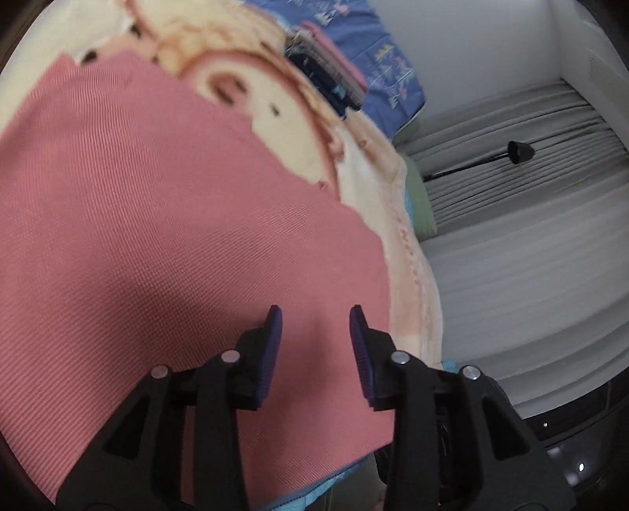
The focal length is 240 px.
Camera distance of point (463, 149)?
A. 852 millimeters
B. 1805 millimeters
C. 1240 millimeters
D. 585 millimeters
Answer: C
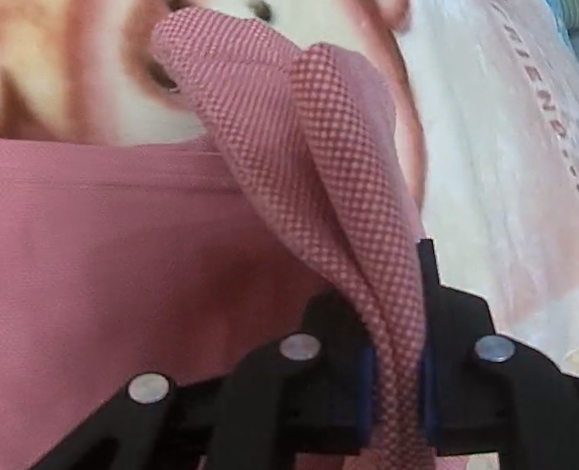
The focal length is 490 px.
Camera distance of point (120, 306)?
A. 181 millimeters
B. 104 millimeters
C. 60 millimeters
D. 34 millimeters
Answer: A
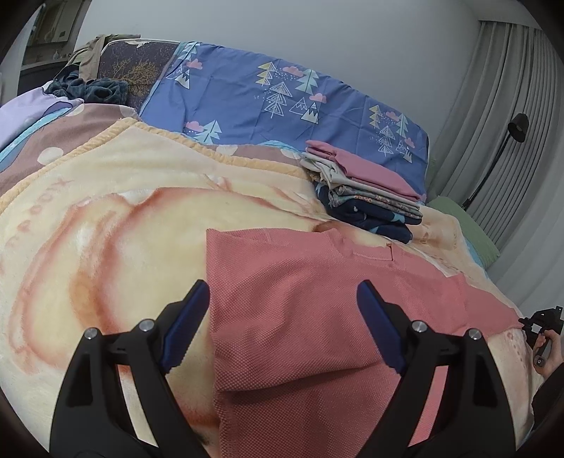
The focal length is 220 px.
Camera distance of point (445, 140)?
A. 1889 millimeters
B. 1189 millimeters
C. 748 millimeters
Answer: B
